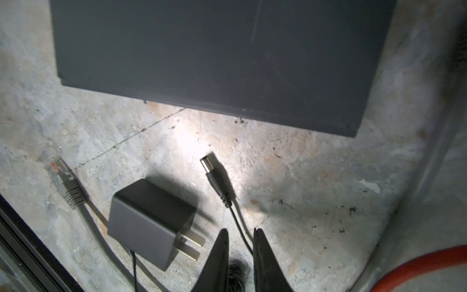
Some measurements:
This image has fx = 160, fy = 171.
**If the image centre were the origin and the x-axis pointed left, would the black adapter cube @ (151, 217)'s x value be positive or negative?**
Positive.

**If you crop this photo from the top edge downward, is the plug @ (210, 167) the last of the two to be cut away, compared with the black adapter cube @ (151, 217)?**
No.

